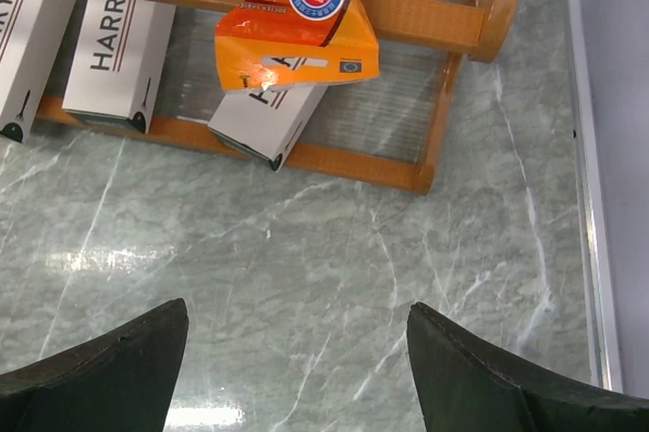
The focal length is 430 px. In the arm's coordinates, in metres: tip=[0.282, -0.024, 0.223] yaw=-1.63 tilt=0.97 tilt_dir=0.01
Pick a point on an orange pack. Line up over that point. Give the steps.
Orange pack: at (262, 35)
Going straight down, the gripper lands at: (329, 304)
Error right in the picture: about -0.018 m
Error up in the picture: about 0.119 m
Picture right, in the arm's axes = (cos(yaw), sin(yaw)) = (cos(-1.63), sin(-1.63)) = (-0.059, -0.998)
Picture up, in the arm's axes = (-sin(yaw), cos(yaw)) = (0.998, -0.059)
Move = error right * picture right + error up * picture up = -0.018 * (-0.059, -0.998) + 0.119 * (0.998, -0.059) = (0.120, 0.011) m
Goal = tip + move = (0.282, -0.024) + (0.120, 0.011) = (0.402, -0.013) m
Length of the move = sqrt(0.120^2 + 0.011^2) = 0.121 m
Lined up already (within 0.02 m)? 0.121 >= 0.02, so no
